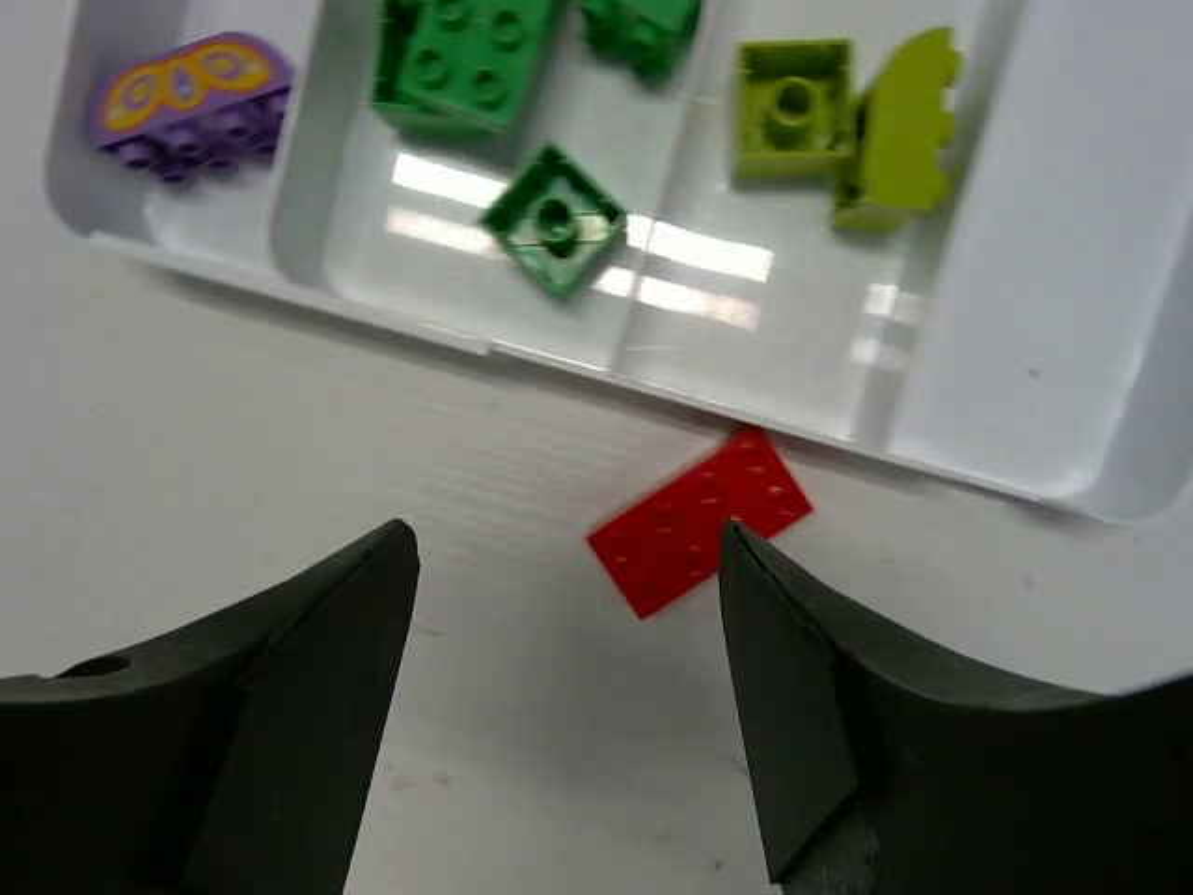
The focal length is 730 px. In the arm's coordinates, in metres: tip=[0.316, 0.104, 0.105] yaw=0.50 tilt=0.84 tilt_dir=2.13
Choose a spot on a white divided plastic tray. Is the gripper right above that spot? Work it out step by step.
White divided plastic tray: at (1000, 345)
Spot straight below the gripper: (595, 493)
Gap right in the picture ≈ 0.128 m
Gap up in the picture ≈ 0.050 m
Picture right, in the arm's axes = (cos(yaw), sin(yaw)) = (cos(0.50), sin(0.50)) = (0.878, 0.479)
Picture up, in the arm's axes = (-sin(yaw), cos(yaw)) = (-0.479, 0.878)
Move = gap right * picture right + gap up * picture up = 0.128 * (0.878, 0.479) + 0.050 * (-0.479, 0.878) = (0.088, 0.105) m
Target = tip + move = (0.316, 0.104) + (0.088, 0.105) = (0.404, 0.209) m
Length of the move = sqrt(0.088^2 + 0.105^2) = 0.137 m
Lined up (within 0.02 m)? 0.137 >= 0.02, so no
